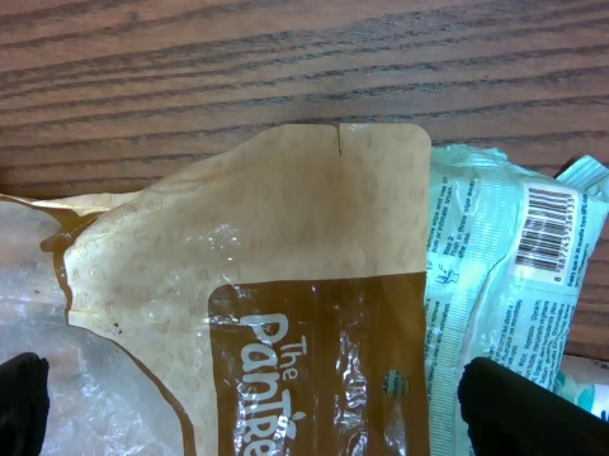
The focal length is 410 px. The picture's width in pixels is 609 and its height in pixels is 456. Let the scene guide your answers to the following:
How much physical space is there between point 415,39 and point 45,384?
151mm

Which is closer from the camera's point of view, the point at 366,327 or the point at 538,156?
the point at 366,327

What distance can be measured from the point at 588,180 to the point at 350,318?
89 millimetres

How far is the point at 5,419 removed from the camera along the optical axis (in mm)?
74

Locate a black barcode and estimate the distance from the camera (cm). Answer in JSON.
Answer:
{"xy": [544, 234], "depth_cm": 12.7}

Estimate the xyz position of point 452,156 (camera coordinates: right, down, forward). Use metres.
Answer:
(0.048, -0.023, 0.139)

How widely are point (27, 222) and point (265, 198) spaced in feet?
0.259

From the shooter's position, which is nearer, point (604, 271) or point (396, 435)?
point (396, 435)

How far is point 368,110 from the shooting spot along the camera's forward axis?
0.148 m

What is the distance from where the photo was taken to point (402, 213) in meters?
0.122

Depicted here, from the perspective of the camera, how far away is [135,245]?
4.44 inches

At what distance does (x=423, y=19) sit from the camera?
0.143 meters

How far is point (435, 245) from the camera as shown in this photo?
0.130 meters

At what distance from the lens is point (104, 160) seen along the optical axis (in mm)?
157

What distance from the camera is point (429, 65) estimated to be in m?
0.145

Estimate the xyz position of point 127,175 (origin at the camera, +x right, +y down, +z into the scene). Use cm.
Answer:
(-7.0, -2.1, 15.7)

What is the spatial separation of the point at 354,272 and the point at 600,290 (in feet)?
0.317
